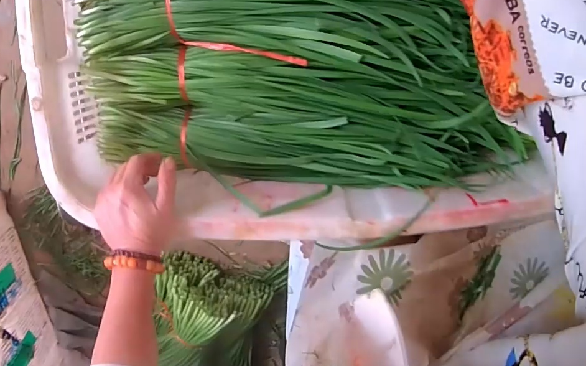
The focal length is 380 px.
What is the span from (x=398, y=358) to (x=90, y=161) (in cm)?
38.3

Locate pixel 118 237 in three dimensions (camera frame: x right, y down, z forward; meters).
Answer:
(-0.164, 0.057, 0.339)

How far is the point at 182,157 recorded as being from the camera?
421mm

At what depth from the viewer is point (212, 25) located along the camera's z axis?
0.359m

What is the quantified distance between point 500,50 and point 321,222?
23.6cm

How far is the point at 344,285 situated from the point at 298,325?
0.086 metres

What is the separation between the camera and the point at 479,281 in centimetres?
48.2

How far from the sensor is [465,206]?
36.2cm

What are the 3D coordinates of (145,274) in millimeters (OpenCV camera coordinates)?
(-129, 87, 324)

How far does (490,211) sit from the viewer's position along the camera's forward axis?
1.167ft

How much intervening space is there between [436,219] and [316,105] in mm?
170

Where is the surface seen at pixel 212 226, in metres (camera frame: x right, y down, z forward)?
(-0.077, 0.043, 0.366)

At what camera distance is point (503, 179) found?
1.311 feet

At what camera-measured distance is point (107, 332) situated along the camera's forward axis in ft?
0.982

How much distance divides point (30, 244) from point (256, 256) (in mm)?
598

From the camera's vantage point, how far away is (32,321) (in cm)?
81.0

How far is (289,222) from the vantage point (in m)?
0.365
